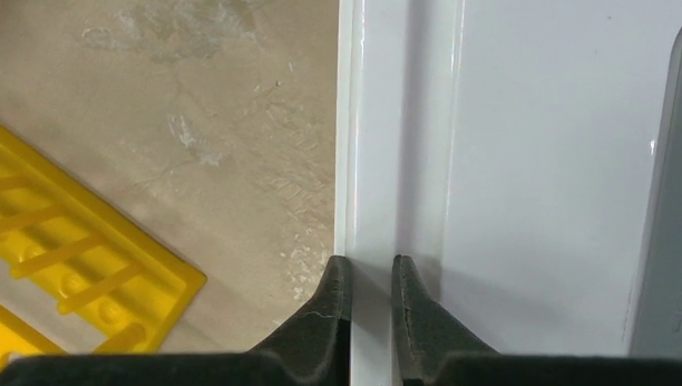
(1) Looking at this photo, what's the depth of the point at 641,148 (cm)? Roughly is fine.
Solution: 14 cm
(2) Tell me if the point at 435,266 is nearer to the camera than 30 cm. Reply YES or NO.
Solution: YES
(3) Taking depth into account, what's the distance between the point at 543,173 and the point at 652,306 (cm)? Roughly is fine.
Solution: 6 cm
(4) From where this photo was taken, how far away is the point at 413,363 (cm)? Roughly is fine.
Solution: 7 cm
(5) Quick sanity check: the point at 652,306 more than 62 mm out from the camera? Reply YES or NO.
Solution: YES
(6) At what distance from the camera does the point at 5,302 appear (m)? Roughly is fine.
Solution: 0.38 m
